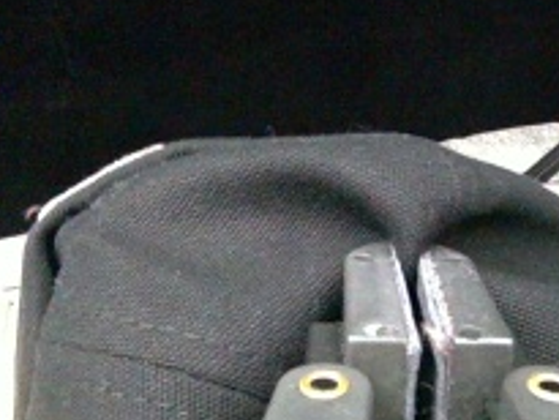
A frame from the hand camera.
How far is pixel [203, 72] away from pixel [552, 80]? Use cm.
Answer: Approximately 75.0 cm
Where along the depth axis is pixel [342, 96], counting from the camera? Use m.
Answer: Approximately 1.150 m
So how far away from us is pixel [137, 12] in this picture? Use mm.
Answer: Approximately 964 mm
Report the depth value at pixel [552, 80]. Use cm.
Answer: Approximately 125.1 cm
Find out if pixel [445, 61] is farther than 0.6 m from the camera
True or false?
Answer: True
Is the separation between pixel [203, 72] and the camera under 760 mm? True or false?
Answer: False
